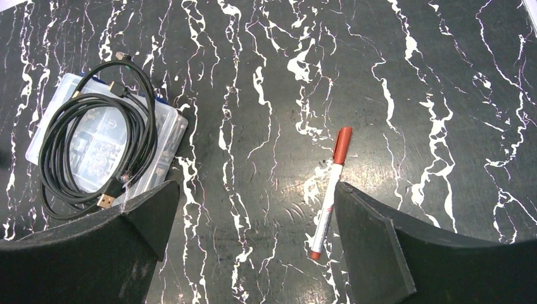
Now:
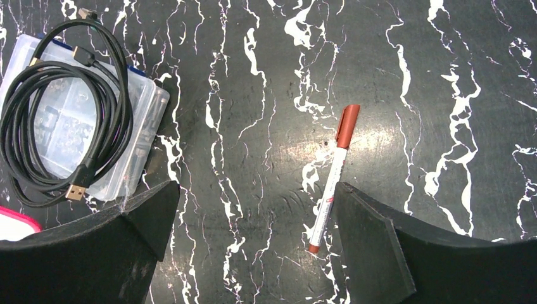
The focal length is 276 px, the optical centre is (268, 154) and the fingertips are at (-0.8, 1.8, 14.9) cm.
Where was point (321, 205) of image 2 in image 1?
[321, 214]
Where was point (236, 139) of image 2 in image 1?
[245, 158]
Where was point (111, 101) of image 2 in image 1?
[140, 125]
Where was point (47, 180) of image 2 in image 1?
[77, 194]
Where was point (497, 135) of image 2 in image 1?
[470, 151]
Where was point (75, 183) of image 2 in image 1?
[105, 193]
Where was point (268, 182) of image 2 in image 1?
[274, 196]
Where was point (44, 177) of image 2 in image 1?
[75, 191]
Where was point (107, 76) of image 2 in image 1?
[138, 105]
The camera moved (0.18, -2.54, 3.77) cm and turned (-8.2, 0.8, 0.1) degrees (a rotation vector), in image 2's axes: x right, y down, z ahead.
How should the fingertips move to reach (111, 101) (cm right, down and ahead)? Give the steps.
Same point in image 1: (140, 125)
Lens distortion: small
Without the rotation = (140, 125) rotated by (8.2, -0.8, -0.1) degrees = (132, 84)
Shift in x = 132 - 111 = 21 px
Pixels from centre = 132 - 268 = -136 px
Depth = (focal length * move right - pixels from centre * move ahead) / shift = (276 * 0.18 - (-136) * 3.77) / 21 = (49.68 - (-512.72)) / 21 = 562.4 / 21 = 26.8 cm
Right of the camera: about -15.5 cm
Down from the camera: about -5.2 cm
From the fingertips = (right, down, depth) - fingertips = (-15.5, -5.2, 26.8) - (-0.8, 1.8, 14.9) = (-14.7, -7.0, 11.9) cm
Between the fingers? no
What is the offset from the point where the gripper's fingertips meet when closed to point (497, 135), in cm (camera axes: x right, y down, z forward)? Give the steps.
Same point in image 1: (470, 151)
Lens distortion: small
Without the rotation = (470, 151) rotated by (8.2, -0.8, -0.1) degrees = (466, 111)
Shift in x = 466 - 497 = -31 px
Pixels from centre = 466 - 268 = 198 px
Depth = (focal length * move right - pixels from centre * move ahead) / shift = (276 * 0.18 - 198 * 3.77) / (-31) = (49.68 - 746.46) / (-31) = -696.78 / (-31) = 22.5 cm
Right of the camera: about 19.0 cm
Down from the camera: about -1.6 cm
From the fingertips = (right, down, depth) - fingertips = (19.0, -1.6, 22.5) - (-0.8, 1.8, 14.9) = (19.8, -3.4, 7.6) cm
Between the fingers? no
